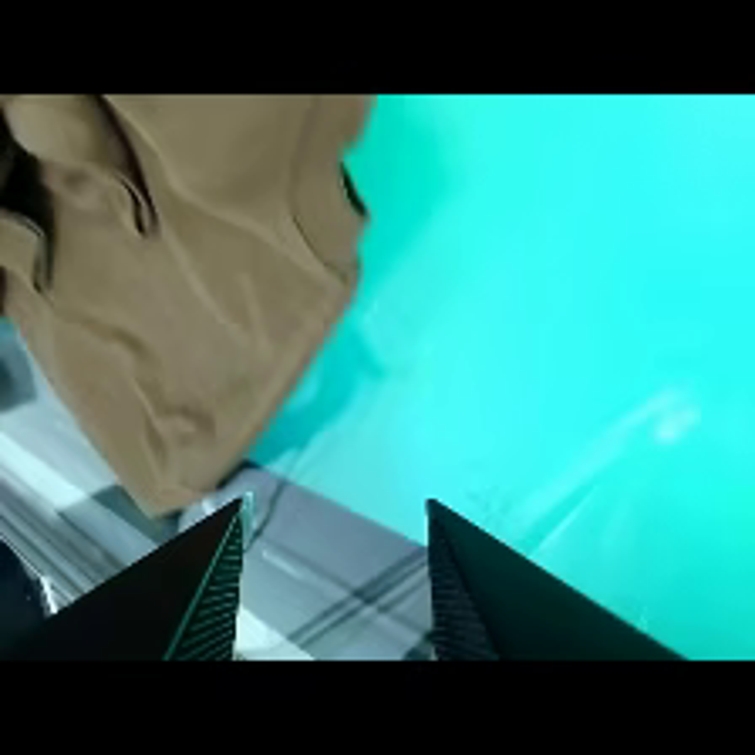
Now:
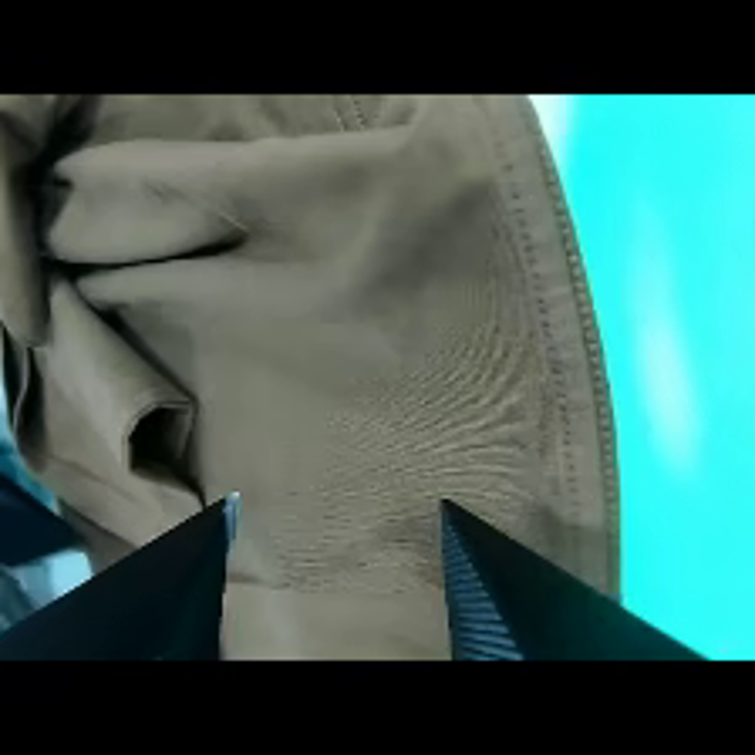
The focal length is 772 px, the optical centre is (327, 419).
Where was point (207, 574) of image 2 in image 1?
on the gripper
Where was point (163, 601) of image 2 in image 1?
on the gripper
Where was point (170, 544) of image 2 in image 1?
on the gripper
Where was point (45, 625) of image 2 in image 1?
on the gripper
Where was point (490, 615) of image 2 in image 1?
on the gripper
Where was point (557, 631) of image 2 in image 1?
on the gripper
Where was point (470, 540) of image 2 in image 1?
on the gripper
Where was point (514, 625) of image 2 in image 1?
on the gripper
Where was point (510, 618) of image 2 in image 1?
on the gripper
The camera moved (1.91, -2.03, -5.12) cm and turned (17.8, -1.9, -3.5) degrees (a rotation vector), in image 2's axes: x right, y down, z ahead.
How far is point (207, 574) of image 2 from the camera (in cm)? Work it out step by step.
Same point in image 1: it moves with the camera, so can't triangulate
Estimated depth ~ 15.1 cm
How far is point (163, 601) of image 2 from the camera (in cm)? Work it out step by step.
Same point in image 1: it moves with the camera, so can't triangulate
Estimated depth ~ 12.6 cm
